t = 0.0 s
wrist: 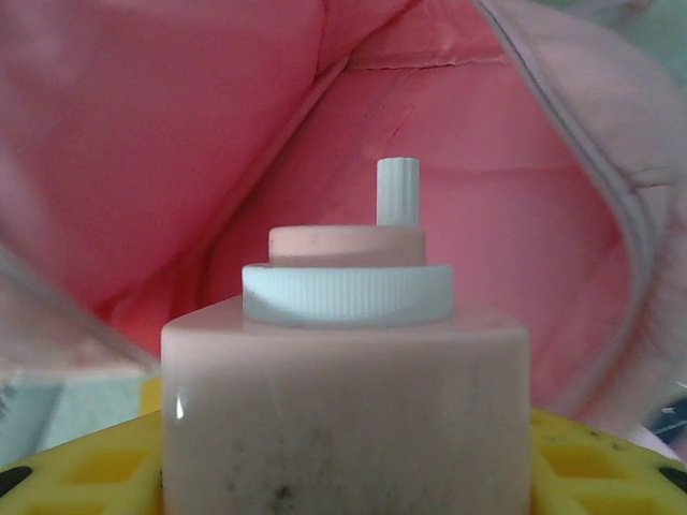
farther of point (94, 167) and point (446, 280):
point (94, 167)
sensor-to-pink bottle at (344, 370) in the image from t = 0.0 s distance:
2.1 inches
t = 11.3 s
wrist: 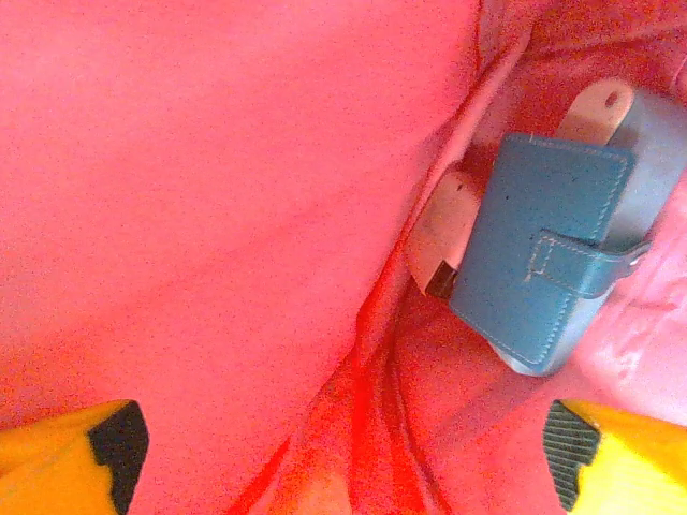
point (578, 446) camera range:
3.2 inches
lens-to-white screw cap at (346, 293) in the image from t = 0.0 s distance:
2.4 inches
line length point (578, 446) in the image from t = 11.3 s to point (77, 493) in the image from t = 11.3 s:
3.6 inches
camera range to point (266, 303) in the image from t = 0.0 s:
2.5 inches
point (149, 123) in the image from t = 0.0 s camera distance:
8.8 inches
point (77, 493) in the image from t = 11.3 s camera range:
2.8 inches
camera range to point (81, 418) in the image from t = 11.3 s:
3.2 inches
